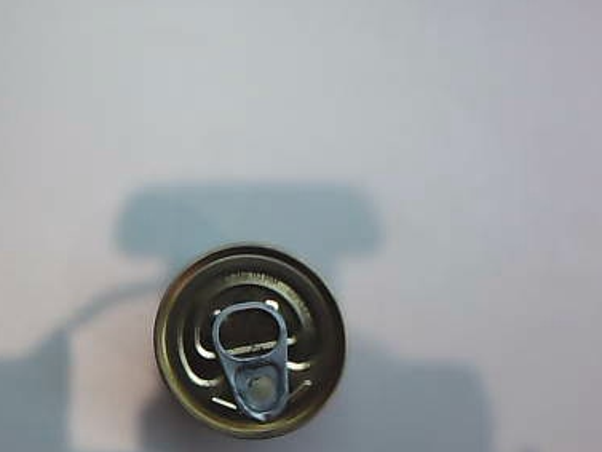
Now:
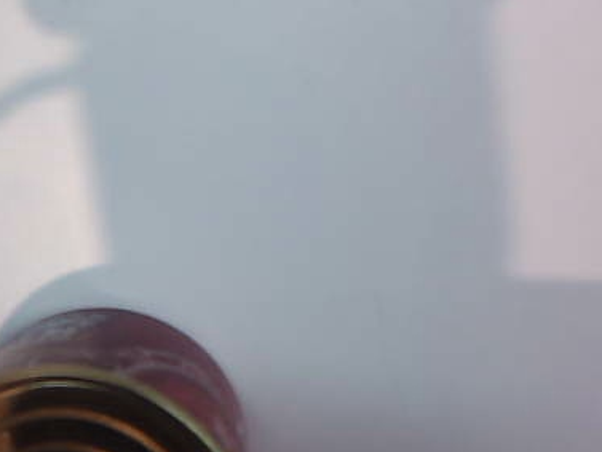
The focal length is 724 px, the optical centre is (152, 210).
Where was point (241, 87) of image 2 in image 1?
[336, 169]
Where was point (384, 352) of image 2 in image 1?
[384, 324]
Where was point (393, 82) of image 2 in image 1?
[411, 185]
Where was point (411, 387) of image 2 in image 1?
[396, 346]
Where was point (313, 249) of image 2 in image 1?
[357, 260]
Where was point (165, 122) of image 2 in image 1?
[293, 177]
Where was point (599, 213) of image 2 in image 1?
[504, 273]
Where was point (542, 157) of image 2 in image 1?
[479, 238]
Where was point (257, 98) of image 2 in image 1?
[343, 176]
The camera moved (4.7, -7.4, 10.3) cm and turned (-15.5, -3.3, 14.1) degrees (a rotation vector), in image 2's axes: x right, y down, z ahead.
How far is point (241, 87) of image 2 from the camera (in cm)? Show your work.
Same point in image 1: (336, 169)
Lens distortion: small
With the camera's turn undone = (336, 169) rotated by (15.5, 3.3, -14.1) degrees = (352, -90)
Disparity in y = -90 − 87 = -177 px
Pixels from centre = -90 − 210 = -300 px
Depth = (focal length × move down − pixels from centre × move ahead) ÷ disparity = (724 × (-7.4) − (-300) × 10.3) ÷ (-177) = (-5357.6 − (-3090)) ÷ (-177) = -2267.6 ÷ (-177) = 12.8 cm
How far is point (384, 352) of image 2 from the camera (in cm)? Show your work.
Same point in image 1: (384, 324)
Lens distortion: small
With the camera's turn undone = (384, 324) rotated by (15.5, 3.3, -14.1) degrees = (429, 62)
Disparity in y = 62 − 352 = -290 px
Pixels from centre = 62 − 210 = -148 px
Depth = (focal length × move down − pixels from centre × move ahead) ÷ disparity = (724 × (-7.4) − (-148) × 10.3) ÷ (-290) = (-5357.6 − (-1524.4)) ÷ (-290) = -3833.2 ÷ (-290) = 13.2 cm
